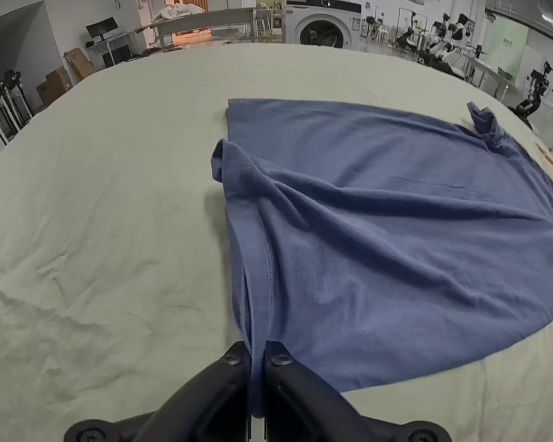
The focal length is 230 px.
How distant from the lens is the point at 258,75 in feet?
1.400

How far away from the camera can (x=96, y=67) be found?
11.420ft

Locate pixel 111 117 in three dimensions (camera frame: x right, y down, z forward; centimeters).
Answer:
(-29.3, -19.7, 32.6)

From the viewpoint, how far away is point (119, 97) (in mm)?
398

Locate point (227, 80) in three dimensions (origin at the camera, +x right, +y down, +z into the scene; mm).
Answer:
(-92, -286, 410)

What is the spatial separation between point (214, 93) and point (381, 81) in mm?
389

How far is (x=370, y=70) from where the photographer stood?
0.527 meters

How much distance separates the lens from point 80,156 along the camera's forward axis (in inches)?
9.90

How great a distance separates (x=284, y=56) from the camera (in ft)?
1.844

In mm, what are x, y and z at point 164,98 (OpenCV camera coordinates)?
(-199, -231, 360)

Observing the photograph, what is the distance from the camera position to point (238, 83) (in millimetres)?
391

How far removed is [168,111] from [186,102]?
0.037 m

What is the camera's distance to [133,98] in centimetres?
38.1

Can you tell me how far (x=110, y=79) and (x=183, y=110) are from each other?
1.816 ft

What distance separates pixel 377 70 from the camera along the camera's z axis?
53.8 centimetres
